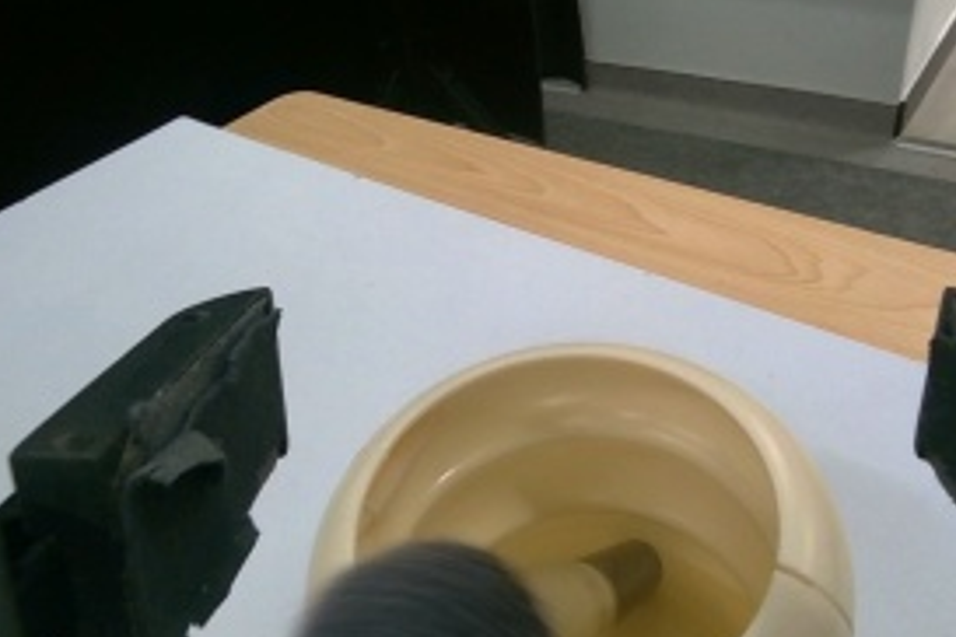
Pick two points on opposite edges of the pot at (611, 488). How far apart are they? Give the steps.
Physical size ≈ 9.5 cm
Edge pixels: (387, 427), (851, 634)
Size in the image = √((851 − 387)² + (634 − 427)²) = 508 px
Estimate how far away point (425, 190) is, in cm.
47.2
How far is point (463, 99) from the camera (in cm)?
158.1
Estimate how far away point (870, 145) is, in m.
1.59
